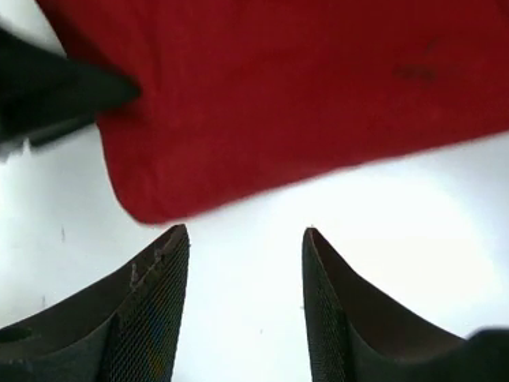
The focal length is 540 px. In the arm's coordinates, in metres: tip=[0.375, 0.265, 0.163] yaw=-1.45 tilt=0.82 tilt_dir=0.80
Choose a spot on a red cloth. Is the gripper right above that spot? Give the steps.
Red cloth: pixel (317, 10)
Going straight down, the gripper lands at: (415, 147)
Offset right in the picture: about -0.053 m
Offset up in the picture: about 0.065 m
Picture right, in the arm's axes = (cos(yaw), sin(yaw)) = (cos(-1.45), sin(-1.45)) = (0.121, -0.993)
Picture up, in the arm's axes = (-sin(yaw), cos(yaw)) = (0.993, 0.121)
Move = offset right * picture right + offset up * picture up = -0.053 * (0.121, -0.993) + 0.065 * (0.993, 0.121) = (0.058, 0.060) m
Goal = tip + move = (0.375, 0.265) + (0.058, 0.060) = (0.433, 0.325) m
Distance to move = sqrt(0.058^2 + 0.060^2) = 0.083 m
Lined up (within 0.02 m)? 0.083 >= 0.02, so no
